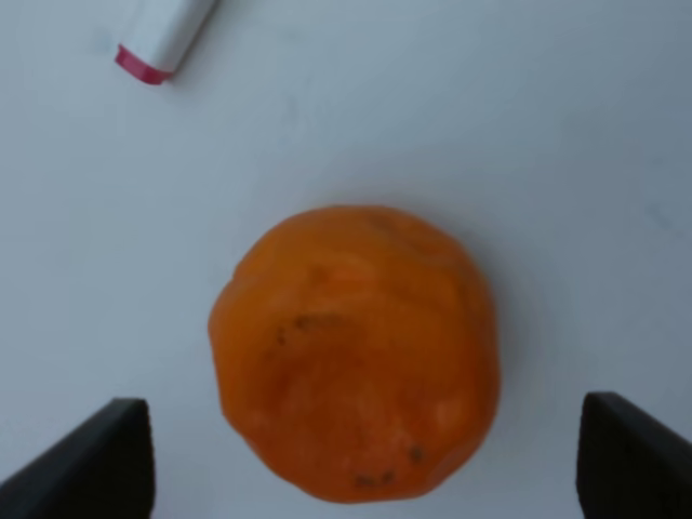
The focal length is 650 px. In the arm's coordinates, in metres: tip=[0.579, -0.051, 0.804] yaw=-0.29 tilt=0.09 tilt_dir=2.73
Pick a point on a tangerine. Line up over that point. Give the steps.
Tangerine: at (357, 351)
Spot straight below the gripper: (376, 361)
Error right in the image ~ -0.005 m
Error up in the image ~ 0.002 m
Image right, in the arm's axes = (cos(yaw), sin(yaw)) = (cos(-0.29), sin(-0.29)) = (0.958, -0.286)
Image up, in the arm's axes = (-sin(yaw), cos(yaw)) = (0.286, 0.958)
Move = error right * image right + error up * image up = -0.005 * (0.958, -0.286) + 0.002 * (0.286, 0.958) = (-0.004, 0.003) m
Goal = tip + move = (0.579, -0.051) + (-0.004, 0.003) = (0.575, -0.048) m
Length of the move = sqrt((-0.004)**2 + 0.003**2) = 0.005 m
Already lined up (within 0.02 m)? 0.005 < 0.02, so yes
